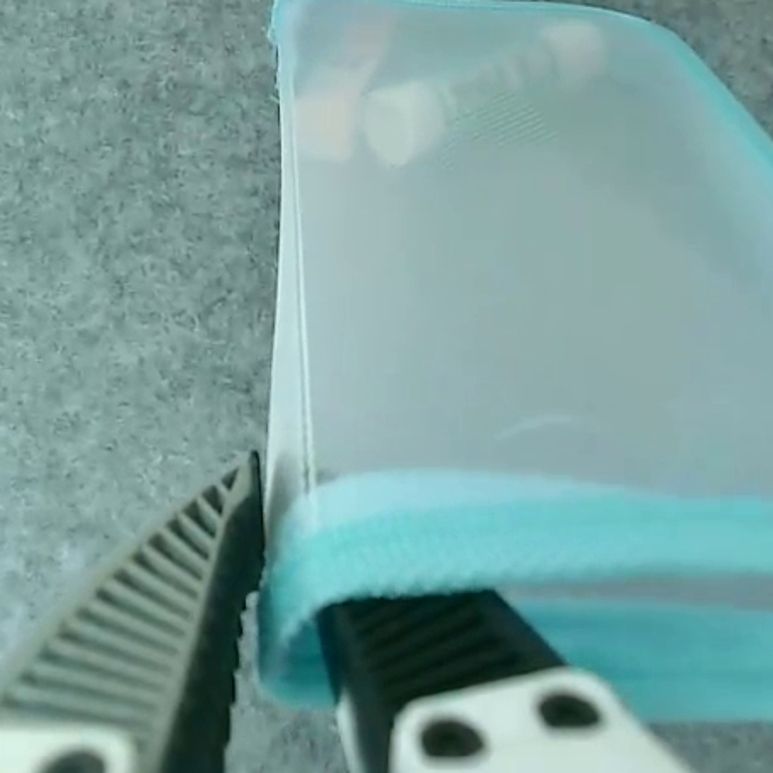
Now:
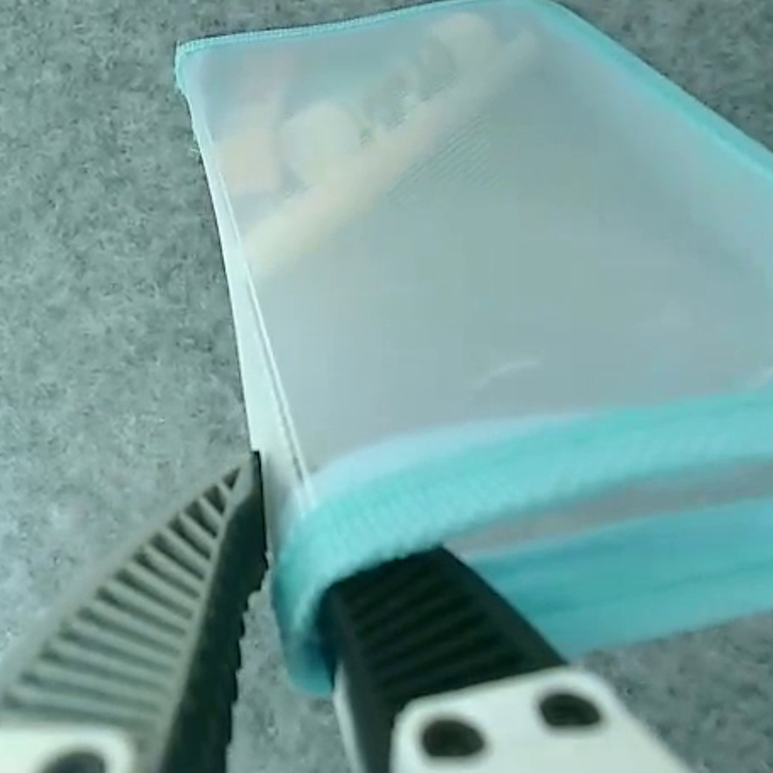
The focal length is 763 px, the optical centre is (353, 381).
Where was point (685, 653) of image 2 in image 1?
[728, 758]
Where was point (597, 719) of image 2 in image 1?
on the gripper
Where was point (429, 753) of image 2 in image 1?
on the gripper
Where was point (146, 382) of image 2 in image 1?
[176, 420]
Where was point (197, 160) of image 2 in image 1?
[252, 191]
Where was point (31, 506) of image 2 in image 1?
[40, 543]
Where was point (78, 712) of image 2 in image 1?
on the gripper
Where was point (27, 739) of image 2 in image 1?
on the gripper
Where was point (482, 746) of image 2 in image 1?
on the gripper
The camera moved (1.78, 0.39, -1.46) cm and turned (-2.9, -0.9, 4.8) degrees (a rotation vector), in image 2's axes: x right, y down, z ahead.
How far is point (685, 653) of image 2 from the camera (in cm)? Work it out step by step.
In image 1: (728, 758)
Lens distortion: small
Corrected for the turn = (728, 758) rotated by (2.9, 0.9, -4.8) degrees = (763, 682)
Parallax in x = 763 - 685 = 78 px
Pixels from centre = 763 - 353 = 410 px
Depth = (focal length · move right - pixels from centre · move ahead) / parallax = (763 · 1.78 - 410 · (-1.46)) / 78 = (1358.14 - (-598.6)) / 78 = 1956.74 / 78 = 25.1 cm
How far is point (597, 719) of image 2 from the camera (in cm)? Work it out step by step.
In image 1: it moves with the camera, so can't triangulate
Estimated depth ≈ 7.7 cm
